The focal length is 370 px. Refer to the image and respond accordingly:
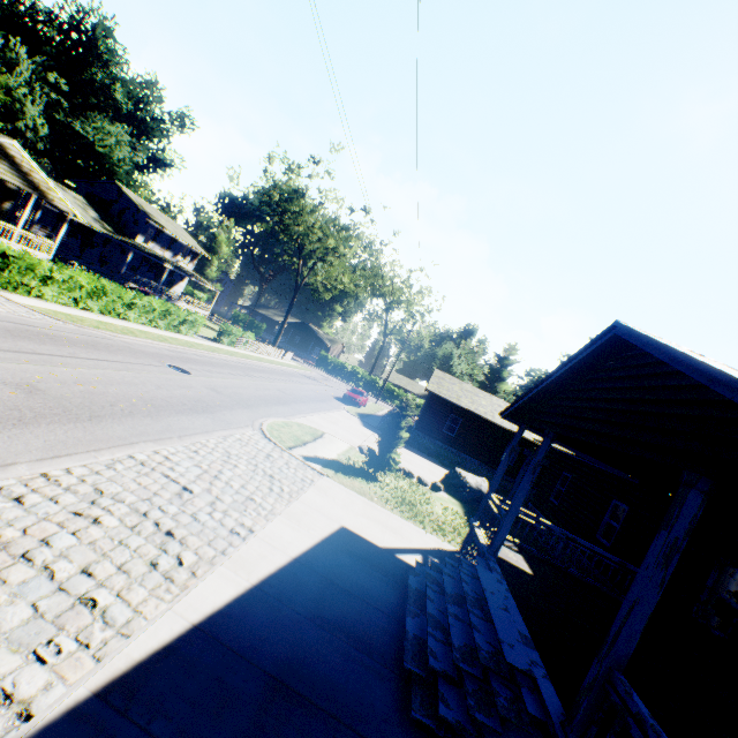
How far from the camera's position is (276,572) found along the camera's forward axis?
647 centimetres

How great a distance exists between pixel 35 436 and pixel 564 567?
1383 cm

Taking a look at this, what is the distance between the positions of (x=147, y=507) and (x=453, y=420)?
36.0 m

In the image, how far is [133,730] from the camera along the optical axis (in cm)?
338

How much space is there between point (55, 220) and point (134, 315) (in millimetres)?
19262

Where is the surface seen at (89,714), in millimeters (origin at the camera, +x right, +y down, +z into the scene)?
(-2535, 3131, 3346)

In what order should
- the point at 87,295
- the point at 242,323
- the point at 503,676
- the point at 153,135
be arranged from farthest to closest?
the point at 242,323 > the point at 153,135 > the point at 87,295 > the point at 503,676

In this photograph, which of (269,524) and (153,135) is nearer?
(269,524)

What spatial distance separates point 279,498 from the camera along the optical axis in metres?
9.24

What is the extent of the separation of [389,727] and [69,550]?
4.68 m

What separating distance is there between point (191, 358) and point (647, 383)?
21133 mm

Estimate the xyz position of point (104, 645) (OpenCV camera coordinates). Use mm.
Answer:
(-2846, 2970, 3969)

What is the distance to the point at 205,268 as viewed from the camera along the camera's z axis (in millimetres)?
72688

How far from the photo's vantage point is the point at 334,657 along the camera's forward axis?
17.3ft

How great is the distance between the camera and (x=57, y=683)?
3.45m

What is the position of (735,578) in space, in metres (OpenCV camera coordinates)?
(10.50, 6.00, 10.59)

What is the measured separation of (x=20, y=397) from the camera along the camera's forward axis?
806cm

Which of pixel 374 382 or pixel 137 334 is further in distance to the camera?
pixel 374 382

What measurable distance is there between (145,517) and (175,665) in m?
2.71

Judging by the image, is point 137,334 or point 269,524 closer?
point 269,524

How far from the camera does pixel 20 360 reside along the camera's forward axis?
9906mm

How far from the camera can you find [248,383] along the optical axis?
71.4ft

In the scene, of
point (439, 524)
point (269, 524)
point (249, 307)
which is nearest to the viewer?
point (269, 524)
